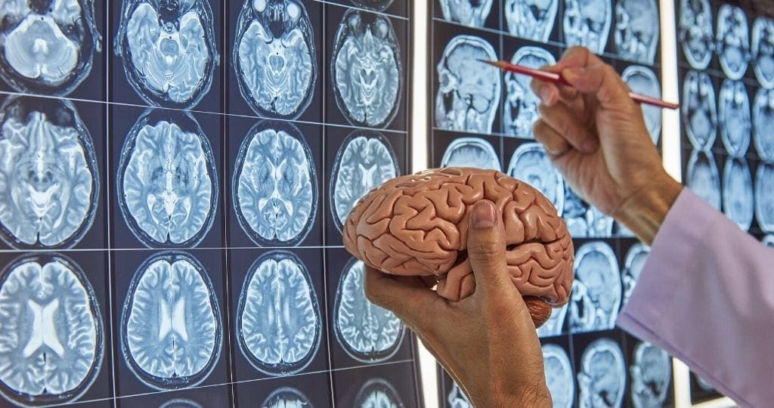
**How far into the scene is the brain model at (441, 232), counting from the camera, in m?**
0.730 m

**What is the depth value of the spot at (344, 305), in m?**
1.044 m

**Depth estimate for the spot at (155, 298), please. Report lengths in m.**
0.933 m

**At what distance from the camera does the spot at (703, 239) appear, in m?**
0.939 m

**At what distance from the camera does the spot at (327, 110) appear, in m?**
1.038 m

